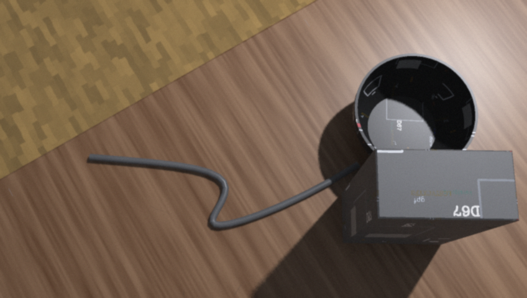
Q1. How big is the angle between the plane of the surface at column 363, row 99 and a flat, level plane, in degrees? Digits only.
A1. 68

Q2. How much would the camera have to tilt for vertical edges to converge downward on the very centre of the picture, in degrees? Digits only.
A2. 15

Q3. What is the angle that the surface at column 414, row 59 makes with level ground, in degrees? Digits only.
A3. 88

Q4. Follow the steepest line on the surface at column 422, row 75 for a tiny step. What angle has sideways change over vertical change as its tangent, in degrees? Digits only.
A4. 19

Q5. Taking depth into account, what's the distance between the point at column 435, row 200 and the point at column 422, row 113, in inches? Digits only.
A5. 6

